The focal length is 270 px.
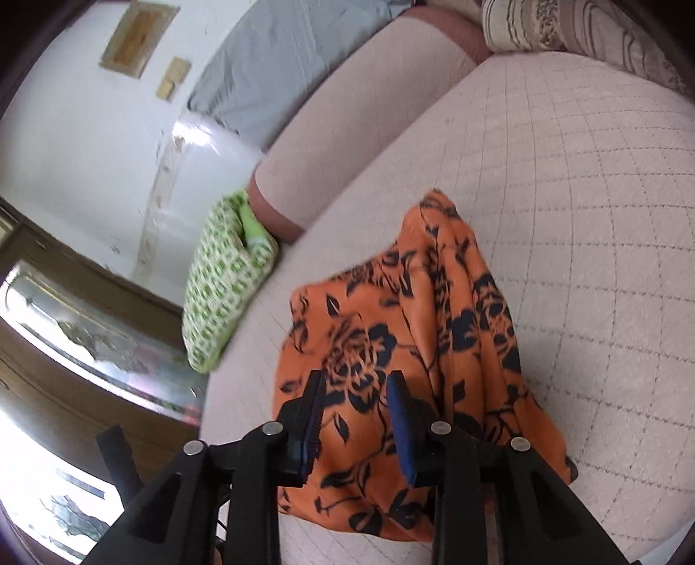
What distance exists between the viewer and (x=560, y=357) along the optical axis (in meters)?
0.124

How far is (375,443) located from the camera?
0.466 ft

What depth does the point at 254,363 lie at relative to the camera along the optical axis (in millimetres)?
538

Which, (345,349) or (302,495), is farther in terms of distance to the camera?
(345,349)

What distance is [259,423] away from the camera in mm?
395

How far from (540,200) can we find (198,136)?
1057mm

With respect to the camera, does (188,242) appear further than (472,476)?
Yes

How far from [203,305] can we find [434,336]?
0.745 meters

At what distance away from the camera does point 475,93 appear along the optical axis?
31.3 centimetres

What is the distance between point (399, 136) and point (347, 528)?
62.7 centimetres

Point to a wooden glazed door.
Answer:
(65, 347)

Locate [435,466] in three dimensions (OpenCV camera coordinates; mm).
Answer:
(25, 47, 66)

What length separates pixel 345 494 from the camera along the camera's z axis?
4.93 inches

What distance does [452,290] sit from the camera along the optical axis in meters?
0.162

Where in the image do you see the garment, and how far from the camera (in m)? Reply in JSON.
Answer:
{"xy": [391, 339], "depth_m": 0.166}

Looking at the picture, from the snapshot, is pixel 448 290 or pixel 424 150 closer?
pixel 448 290

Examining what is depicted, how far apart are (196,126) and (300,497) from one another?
1.093 m

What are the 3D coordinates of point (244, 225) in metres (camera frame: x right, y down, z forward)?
(-0.330, -0.246, 0.750)

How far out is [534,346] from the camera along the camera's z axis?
0.142 meters
